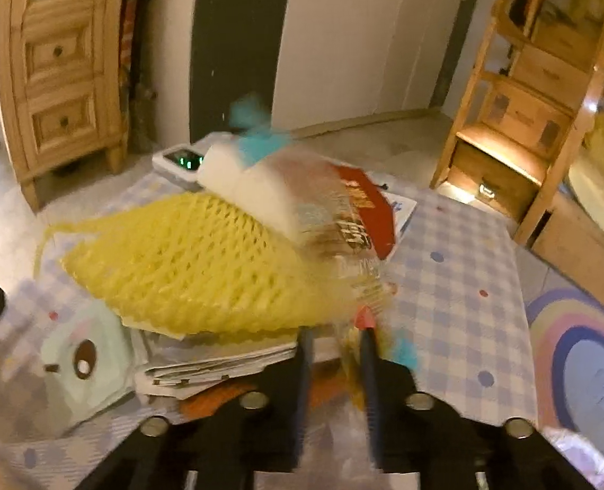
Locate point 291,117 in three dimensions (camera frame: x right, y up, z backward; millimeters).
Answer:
(-55, 575, -1395)

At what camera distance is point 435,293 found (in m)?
0.27

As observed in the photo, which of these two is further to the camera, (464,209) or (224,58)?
(224,58)

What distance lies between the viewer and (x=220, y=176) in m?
0.21

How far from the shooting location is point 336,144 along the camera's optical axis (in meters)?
1.54

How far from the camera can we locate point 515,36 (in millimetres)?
1058

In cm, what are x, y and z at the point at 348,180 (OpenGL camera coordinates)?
(3.5, 4.9, -24.4)

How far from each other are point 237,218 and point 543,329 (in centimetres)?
101.1

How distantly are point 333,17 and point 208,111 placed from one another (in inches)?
26.90

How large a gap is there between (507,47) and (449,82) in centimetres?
59.8

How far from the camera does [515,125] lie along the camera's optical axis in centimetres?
122.1

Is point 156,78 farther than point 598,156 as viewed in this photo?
No

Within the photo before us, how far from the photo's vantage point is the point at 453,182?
54.42 inches

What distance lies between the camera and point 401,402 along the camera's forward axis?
7.5 centimetres

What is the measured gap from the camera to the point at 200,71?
96.0cm

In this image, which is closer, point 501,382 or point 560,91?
point 501,382

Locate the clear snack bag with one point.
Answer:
(332, 216)

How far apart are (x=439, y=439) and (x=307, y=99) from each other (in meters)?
1.51
